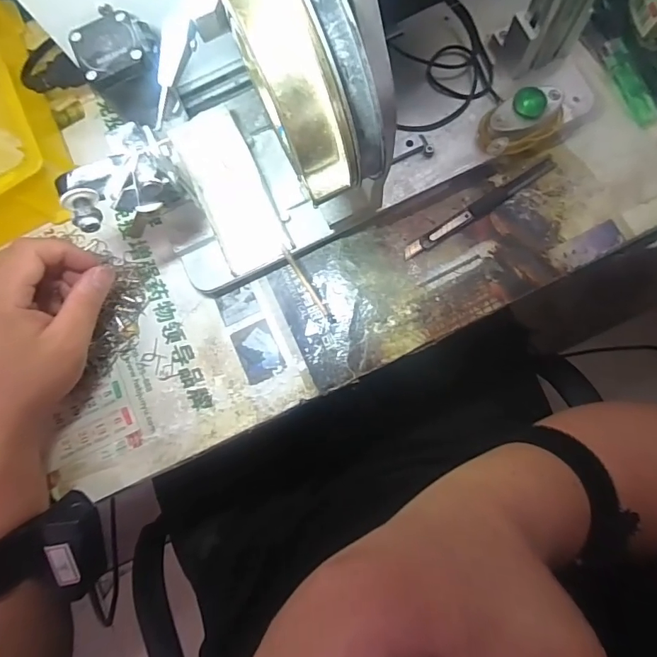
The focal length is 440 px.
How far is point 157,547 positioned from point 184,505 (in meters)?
0.054

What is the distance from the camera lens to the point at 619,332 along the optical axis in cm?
105.0

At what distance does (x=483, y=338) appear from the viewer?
489 mm

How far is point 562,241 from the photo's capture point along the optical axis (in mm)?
341

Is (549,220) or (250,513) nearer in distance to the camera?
(549,220)

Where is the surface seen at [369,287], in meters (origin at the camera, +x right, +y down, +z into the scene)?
(0.033, -0.033, 0.350)

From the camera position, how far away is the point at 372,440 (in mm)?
486

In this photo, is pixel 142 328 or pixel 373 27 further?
pixel 142 328

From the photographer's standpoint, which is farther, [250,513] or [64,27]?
[250,513]

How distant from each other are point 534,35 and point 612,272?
0.911m

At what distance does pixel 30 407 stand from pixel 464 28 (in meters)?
0.426

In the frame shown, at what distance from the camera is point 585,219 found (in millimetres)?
339

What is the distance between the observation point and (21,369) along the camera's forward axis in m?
0.277

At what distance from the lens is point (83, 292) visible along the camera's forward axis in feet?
1.006

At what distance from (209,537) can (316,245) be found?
0.345m

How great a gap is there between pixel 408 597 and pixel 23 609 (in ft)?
1.078

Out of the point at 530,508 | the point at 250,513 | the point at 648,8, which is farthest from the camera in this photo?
the point at 250,513

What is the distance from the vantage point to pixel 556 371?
483mm

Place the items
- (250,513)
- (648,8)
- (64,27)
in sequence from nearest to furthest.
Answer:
(64,27) → (648,8) → (250,513)

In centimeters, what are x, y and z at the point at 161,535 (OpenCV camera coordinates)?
(-19.0, 23.6, 52.0)

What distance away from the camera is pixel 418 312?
13.55 inches

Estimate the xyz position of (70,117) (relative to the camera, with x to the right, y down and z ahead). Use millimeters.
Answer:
(-233, -191, 399)

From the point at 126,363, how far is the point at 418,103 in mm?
316
